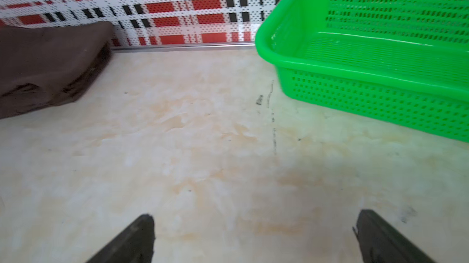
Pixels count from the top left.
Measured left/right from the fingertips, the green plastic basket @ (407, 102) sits 179 mm right.
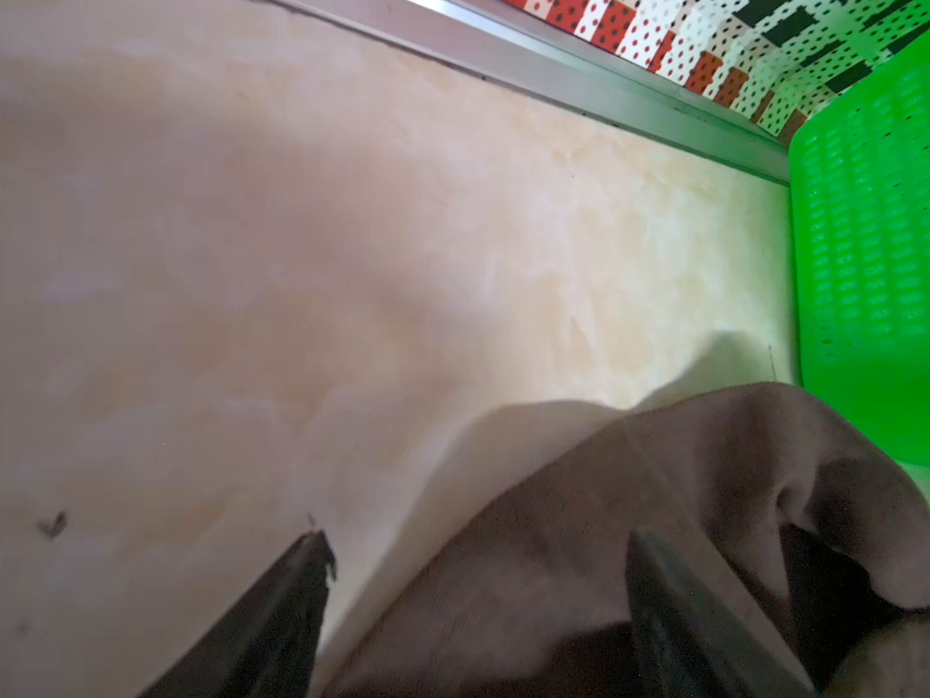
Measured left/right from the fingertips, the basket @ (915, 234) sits 203 mm right.
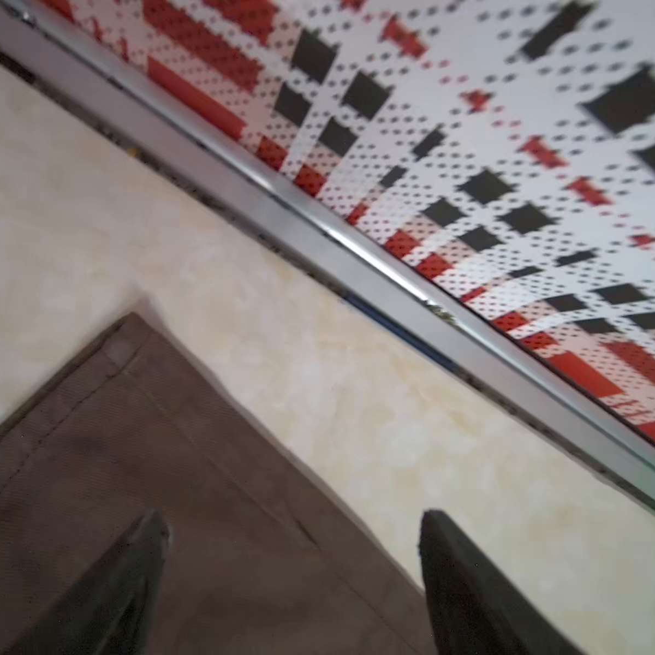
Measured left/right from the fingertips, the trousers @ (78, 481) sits 102 mm left.
